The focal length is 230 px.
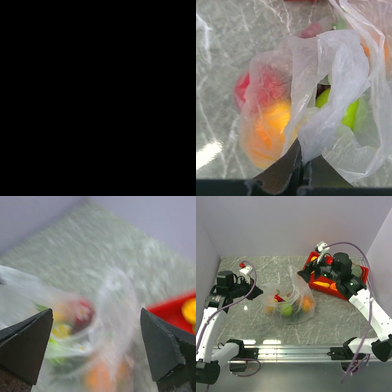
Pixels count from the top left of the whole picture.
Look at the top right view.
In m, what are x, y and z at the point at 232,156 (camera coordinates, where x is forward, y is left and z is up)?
(0.371, 0.098, -0.094)

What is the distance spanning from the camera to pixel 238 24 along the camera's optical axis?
43.7cm

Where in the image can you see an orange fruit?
[269,131]

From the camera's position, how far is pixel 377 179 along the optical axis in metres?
0.411

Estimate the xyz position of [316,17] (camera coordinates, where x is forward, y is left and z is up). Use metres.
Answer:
(0.479, -0.047, 0.165)

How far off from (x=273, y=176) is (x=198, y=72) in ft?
1.164

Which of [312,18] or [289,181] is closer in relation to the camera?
[289,181]

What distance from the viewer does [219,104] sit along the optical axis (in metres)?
0.389

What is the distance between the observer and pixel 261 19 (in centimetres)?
45.0

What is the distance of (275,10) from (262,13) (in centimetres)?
2.6

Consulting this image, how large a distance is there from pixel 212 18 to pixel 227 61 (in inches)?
3.29

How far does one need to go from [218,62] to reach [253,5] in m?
0.134

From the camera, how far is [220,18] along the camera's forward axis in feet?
1.418

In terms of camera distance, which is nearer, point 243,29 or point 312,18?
point 243,29

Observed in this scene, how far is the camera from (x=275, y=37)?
0.446 metres

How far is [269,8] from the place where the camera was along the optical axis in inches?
18.12

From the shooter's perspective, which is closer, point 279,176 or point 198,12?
point 279,176

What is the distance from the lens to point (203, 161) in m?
0.360
